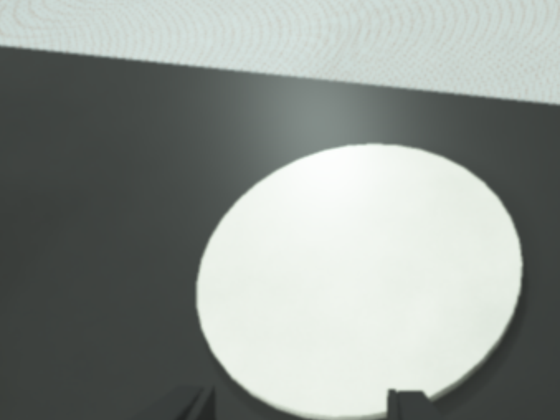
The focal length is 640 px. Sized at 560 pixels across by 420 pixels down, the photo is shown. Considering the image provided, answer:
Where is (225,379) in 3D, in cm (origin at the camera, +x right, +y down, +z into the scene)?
(-1.5, 4.9, 18.4)

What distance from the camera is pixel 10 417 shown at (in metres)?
0.194

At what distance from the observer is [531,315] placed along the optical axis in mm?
172

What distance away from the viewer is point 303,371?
17.5cm

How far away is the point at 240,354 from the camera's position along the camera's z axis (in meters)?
0.184

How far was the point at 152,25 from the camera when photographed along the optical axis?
157.7cm

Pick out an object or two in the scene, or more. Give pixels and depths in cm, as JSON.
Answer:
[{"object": "coaster", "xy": [359, 281], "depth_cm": 19.0}]

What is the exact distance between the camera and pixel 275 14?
150.2 centimetres

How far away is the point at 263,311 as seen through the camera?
0.191m

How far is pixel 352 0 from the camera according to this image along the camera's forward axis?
1470 millimetres
